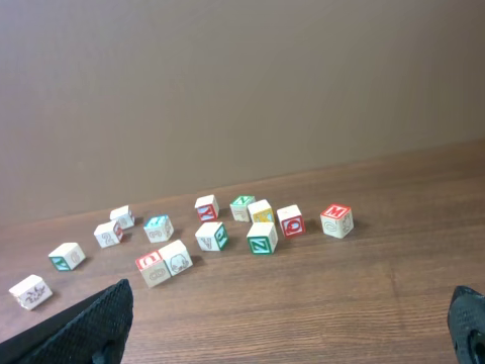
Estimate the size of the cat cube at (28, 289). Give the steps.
Actual size ≈ 3.9 cm
Opposite edges: (22, 280), (39, 303)
Size in pixels = √((39 − 22)² + (303 − 280)²) = 29 px
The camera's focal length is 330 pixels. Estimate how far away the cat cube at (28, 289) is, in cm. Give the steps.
Depth = focal length × actual size ÷ size in pixels = 330 × 3.9 ÷ 29 = 44.4 cm
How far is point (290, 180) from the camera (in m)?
0.618
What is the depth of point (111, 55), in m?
0.557
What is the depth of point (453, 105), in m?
0.582
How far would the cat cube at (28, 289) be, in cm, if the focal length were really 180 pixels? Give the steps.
Depth = focal length × actual size ÷ size in pixels = 180 × 3.9 ÷ 29 = 24.2 cm
